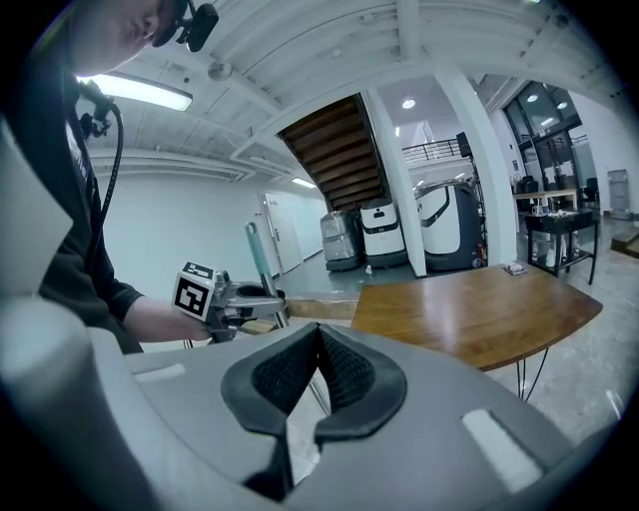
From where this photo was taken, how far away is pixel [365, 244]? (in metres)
~2.428 m

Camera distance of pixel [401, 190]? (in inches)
~59.5 in

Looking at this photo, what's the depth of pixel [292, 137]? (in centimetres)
~199.6 cm

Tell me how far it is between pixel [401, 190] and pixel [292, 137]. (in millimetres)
~1787 mm

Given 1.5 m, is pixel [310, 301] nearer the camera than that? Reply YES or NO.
NO

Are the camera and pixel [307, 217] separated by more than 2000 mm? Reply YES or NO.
YES

